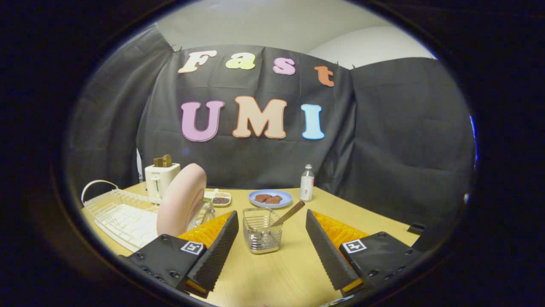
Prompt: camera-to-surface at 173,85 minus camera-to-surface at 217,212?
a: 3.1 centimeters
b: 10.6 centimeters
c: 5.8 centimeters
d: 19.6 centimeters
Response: d

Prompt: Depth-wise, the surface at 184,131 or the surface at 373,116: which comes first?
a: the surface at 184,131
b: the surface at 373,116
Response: a

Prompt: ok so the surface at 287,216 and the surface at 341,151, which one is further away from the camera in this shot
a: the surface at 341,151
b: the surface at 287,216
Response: a

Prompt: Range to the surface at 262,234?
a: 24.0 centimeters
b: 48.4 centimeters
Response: a

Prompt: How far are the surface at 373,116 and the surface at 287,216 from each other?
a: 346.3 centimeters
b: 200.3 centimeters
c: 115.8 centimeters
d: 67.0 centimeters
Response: c

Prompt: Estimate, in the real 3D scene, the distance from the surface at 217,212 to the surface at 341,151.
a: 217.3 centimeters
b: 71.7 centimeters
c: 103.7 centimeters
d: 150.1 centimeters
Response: c

